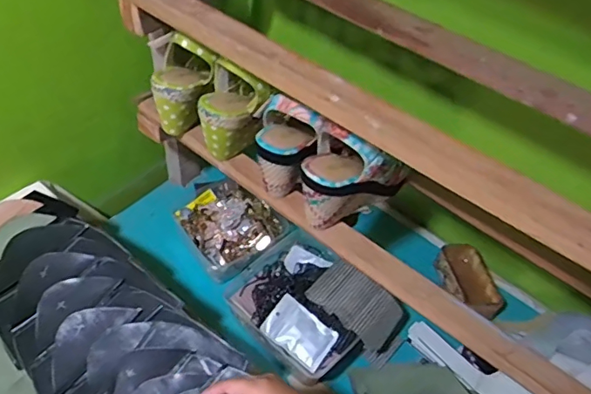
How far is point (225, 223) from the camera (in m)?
0.849
